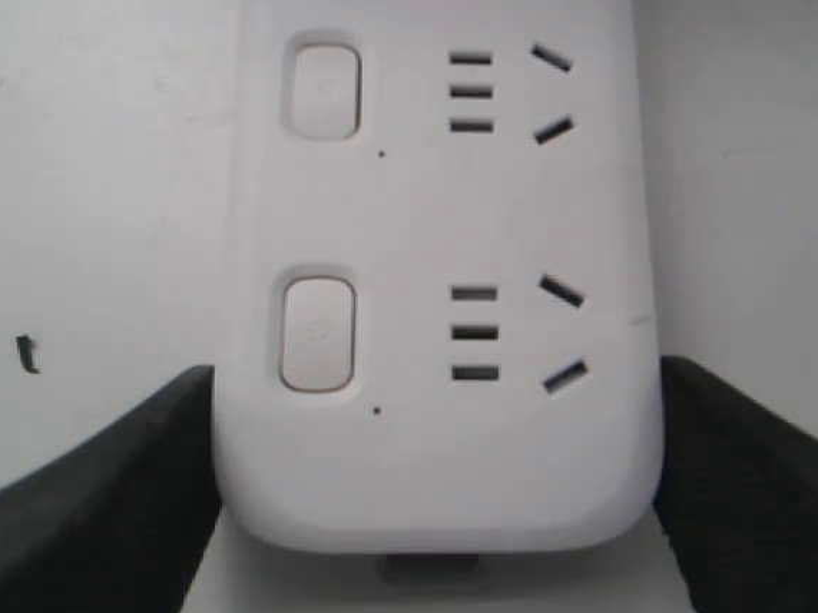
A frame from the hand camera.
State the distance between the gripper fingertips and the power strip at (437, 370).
2.4cm.
